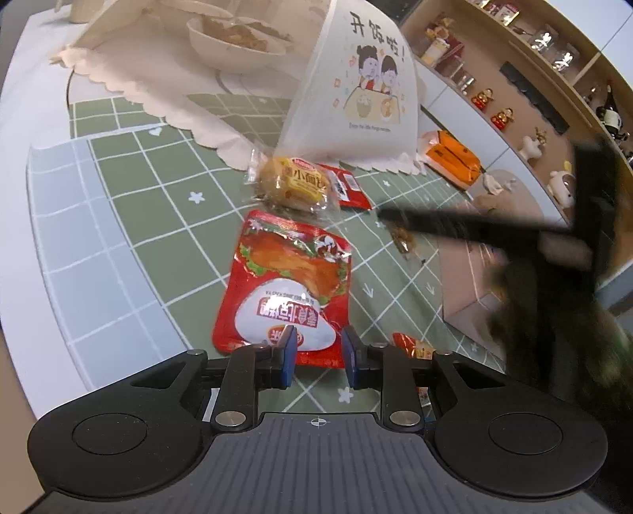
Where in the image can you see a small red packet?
(350, 190)

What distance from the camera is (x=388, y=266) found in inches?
12.61

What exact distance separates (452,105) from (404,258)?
1255 mm

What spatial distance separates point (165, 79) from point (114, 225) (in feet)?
0.85

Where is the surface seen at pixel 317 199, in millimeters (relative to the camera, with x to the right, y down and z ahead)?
(0, -58, 270)

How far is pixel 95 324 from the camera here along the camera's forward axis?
0.454 feet

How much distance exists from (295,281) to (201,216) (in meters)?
0.09

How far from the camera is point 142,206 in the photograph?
199 millimetres

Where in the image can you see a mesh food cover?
[356,91]

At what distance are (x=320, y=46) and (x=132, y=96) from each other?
0.23 m

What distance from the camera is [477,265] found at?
0.32 metres

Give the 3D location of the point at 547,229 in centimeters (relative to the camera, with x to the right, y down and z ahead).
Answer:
(12.4, -1.8, 12.4)

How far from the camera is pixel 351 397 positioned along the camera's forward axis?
0.675ft

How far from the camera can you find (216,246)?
0.715ft

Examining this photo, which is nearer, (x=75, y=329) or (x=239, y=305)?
(x=75, y=329)

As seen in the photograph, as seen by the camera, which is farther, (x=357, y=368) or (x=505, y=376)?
(x=357, y=368)

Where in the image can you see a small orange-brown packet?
[402,237]

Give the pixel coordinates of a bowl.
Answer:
(234, 44)

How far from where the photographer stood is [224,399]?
0.07 m

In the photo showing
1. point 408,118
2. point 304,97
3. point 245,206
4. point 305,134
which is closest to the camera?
point 245,206

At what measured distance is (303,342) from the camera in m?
0.19

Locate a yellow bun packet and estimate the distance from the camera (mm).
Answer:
(297, 186), 258 mm

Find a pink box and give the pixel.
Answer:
(471, 285)
